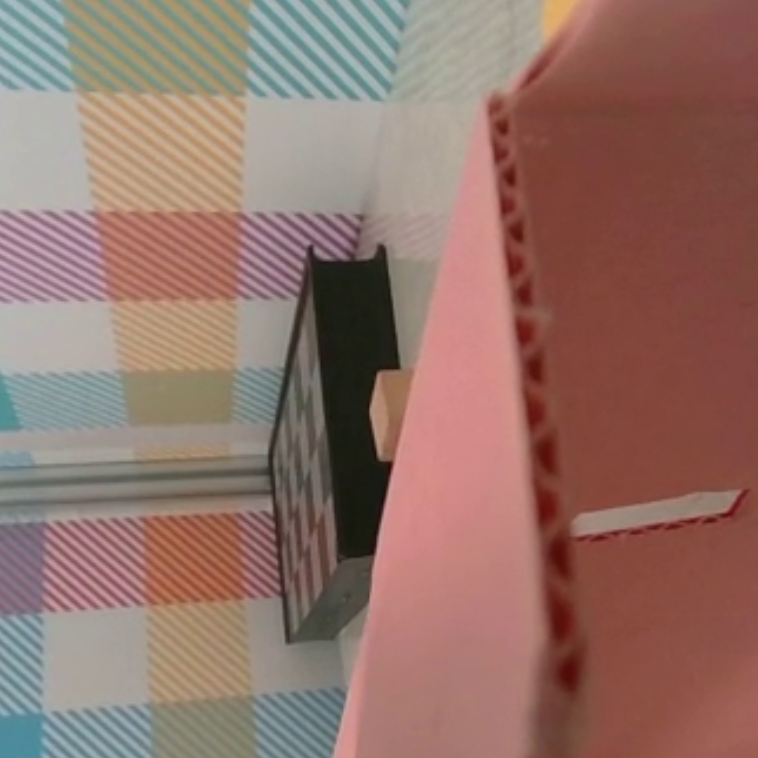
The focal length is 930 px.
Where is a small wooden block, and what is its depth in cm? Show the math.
Location: (387, 391)
Edge pixels: (378, 452), (395, 371)
Size in pixels = √((395 − 378)² + (452 − 371)²) = 83 px
Physical size ≈ 3.7 cm
Depth = focal length × physical size ÷ size in pixels = 930 × 3.7 ÷ 83 = 41.5 cm
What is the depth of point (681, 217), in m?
0.073
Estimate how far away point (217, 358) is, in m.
0.707
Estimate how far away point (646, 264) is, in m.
0.075
